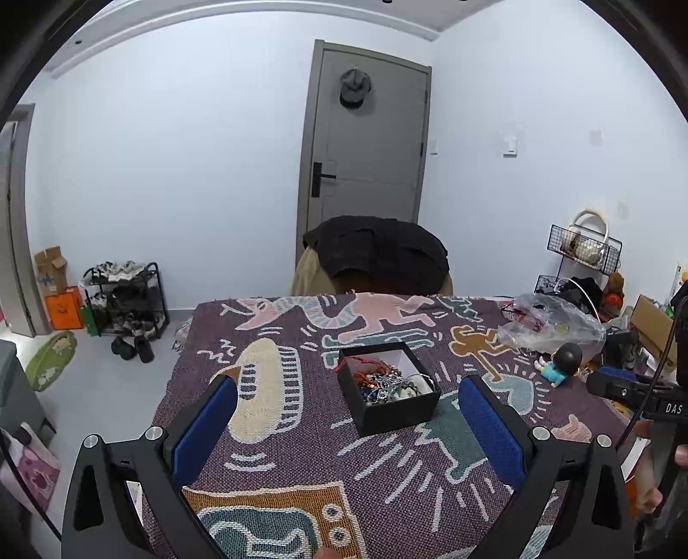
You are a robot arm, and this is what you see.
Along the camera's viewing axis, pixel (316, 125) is 142.8 cm out.
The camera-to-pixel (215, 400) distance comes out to 8.9 cm.
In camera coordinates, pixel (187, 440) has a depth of 6.5 cm.
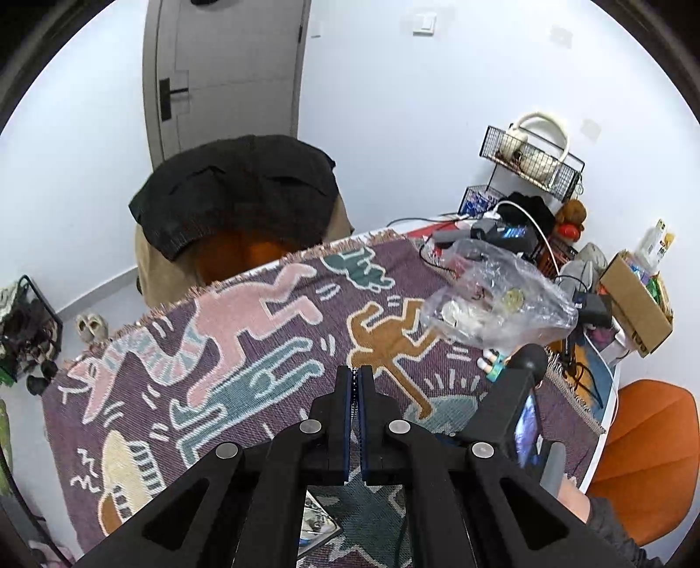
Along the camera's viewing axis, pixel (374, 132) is 98.4 cm out.
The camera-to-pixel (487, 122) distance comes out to 61.4 cm.
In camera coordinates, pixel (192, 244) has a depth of 46.8 cm.
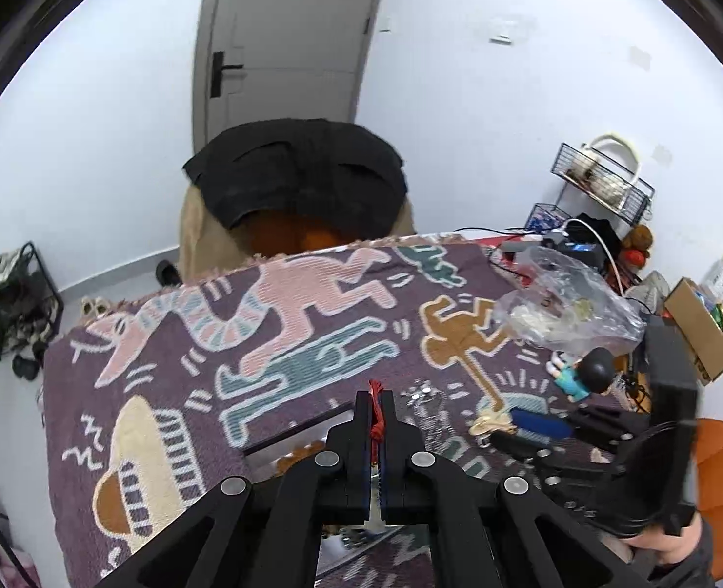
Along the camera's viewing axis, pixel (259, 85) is 114.6 cm out.
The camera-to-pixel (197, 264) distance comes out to 50.4 cm.
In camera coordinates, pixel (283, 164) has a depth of 53.1 cm.
